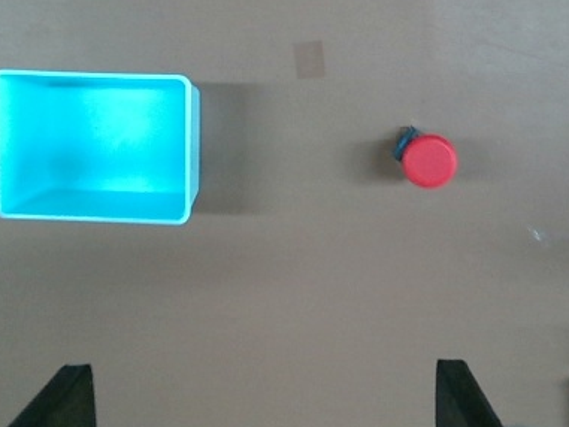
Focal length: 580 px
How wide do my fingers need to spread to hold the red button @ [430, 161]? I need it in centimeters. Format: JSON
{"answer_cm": 3.9}
